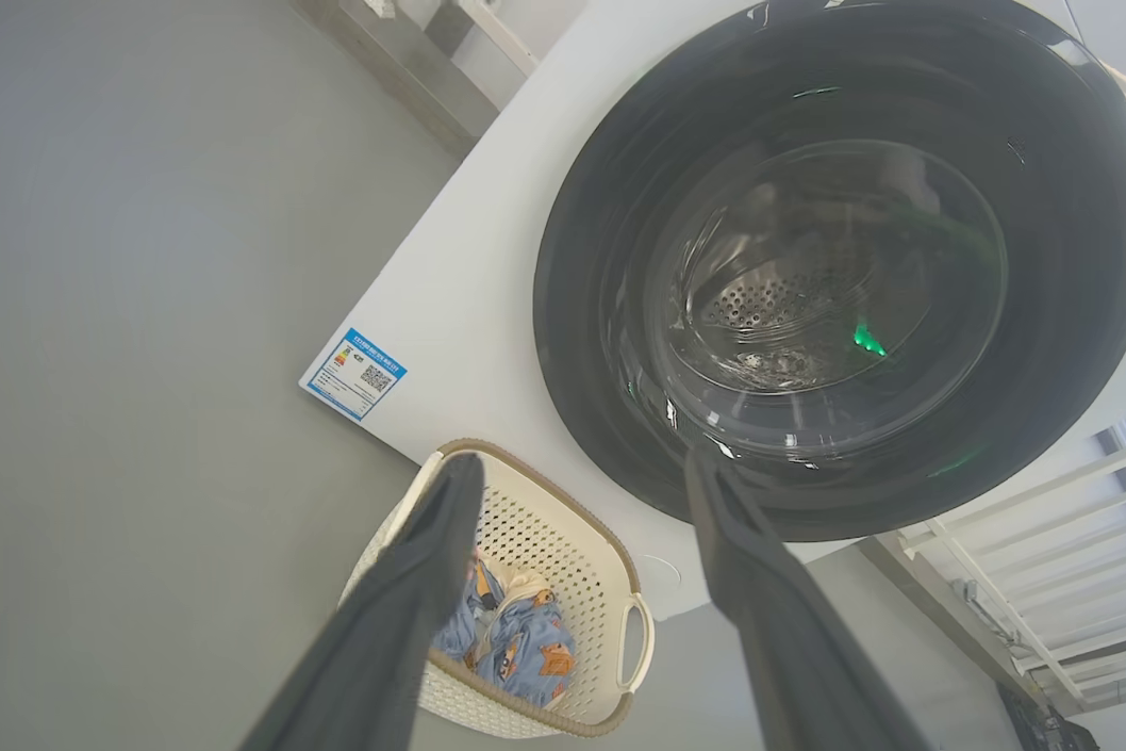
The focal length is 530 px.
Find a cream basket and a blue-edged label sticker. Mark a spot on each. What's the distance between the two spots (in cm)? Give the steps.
Cream basket: pixel (540, 534), depth ≈ 61.4 cm
Blue-edged label sticker: pixel (360, 371), depth ≈ 53.6 cm
Offset across the image ≈ 25.8 cm
Depth offset = 61.4 - 53.6 = 7.8 cm
Total distance = √(offset across the image² + depth offset²) = √(25.8² + 7.8²) = 27.0 cm
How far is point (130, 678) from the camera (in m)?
0.353
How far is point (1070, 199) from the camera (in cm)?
36.3
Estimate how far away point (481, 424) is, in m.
0.561
